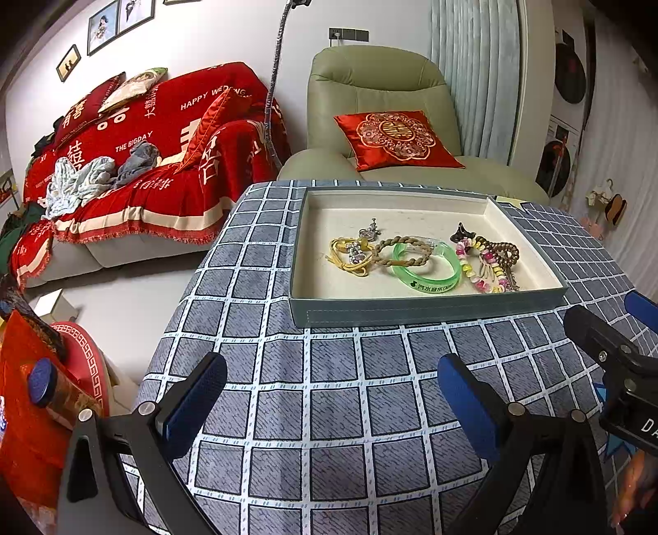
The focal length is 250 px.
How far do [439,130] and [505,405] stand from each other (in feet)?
4.350

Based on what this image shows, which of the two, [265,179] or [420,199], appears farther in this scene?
[265,179]

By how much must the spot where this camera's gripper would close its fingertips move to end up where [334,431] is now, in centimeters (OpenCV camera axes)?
(0.2, 6.2, 1.3)

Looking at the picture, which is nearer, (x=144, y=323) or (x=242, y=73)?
(x=144, y=323)

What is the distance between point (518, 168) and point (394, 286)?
1.320 meters

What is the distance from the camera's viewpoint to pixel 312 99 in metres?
0.982

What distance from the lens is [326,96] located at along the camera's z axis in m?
0.952

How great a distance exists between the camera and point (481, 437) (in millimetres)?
62

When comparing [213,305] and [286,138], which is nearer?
[213,305]

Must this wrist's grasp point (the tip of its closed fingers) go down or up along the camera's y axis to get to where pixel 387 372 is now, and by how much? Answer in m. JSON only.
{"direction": "down", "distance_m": 0.032}

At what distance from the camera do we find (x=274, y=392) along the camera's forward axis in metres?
0.166

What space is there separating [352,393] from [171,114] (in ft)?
5.329

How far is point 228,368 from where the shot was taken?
0.179m

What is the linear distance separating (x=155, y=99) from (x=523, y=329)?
1.813 meters

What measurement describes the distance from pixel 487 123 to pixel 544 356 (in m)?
1.256

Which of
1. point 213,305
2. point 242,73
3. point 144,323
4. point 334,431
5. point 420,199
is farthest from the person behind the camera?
point 242,73

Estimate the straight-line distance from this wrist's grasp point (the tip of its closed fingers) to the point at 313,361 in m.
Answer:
0.061

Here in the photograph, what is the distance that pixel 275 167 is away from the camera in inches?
31.19

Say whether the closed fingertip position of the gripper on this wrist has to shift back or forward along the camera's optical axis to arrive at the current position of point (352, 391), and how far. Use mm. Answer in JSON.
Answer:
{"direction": "forward", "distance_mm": 34}

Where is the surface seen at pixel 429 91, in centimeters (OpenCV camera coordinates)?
(50.5, -97.7, 96.6)

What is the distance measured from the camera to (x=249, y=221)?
328 millimetres

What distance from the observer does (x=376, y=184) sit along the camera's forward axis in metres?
0.428

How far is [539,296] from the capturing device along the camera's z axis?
18.8 centimetres

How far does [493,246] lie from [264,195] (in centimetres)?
34.9

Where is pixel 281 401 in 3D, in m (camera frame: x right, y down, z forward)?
(-0.035, 0.083, 0.160)

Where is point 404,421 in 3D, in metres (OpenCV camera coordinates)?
(0.049, 0.094, 0.146)

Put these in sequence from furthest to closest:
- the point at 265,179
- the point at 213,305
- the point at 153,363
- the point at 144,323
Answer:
the point at 144,323 > the point at 265,179 > the point at 213,305 > the point at 153,363
